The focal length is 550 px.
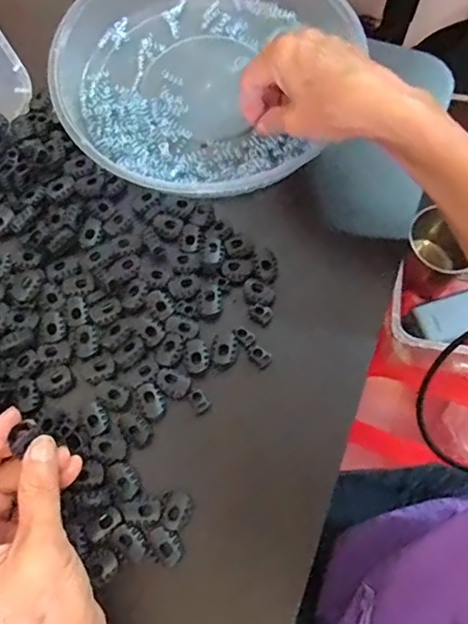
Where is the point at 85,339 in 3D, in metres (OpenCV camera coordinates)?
(-0.097, 0.018, 0.357)

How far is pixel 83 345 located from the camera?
13.99 inches

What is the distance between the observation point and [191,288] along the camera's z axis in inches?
14.57

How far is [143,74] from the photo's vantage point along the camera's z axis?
0.439m

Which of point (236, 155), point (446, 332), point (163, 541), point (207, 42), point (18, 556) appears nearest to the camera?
point (18, 556)

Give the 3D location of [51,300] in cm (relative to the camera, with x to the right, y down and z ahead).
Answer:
(-12.3, -0.8, 36.6)

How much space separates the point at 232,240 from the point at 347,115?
0.110 meters

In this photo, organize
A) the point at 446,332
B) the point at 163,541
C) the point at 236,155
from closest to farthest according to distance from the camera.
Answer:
the point at 163,541, the point at 236,155, the point at 446,332

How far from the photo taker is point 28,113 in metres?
0.421

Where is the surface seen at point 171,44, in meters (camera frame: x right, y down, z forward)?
(-0.052, -0.224, 0.453)

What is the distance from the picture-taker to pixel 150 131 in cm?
41.5

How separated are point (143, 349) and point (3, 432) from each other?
0.110 metres

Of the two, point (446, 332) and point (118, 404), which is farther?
point (446, 332)

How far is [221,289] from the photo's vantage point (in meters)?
0.372

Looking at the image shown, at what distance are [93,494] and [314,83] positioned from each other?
0.279 m

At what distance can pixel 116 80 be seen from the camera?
43.8cm

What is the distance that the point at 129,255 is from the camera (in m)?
0.377

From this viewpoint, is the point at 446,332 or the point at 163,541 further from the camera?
the point at 446,332

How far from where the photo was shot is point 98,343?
0.357 meters

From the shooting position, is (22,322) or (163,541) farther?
(22,322)

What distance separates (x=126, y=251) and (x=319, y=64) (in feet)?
0.568

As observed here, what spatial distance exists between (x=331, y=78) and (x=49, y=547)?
29.6 cm

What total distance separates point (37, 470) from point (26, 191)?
21.2cm
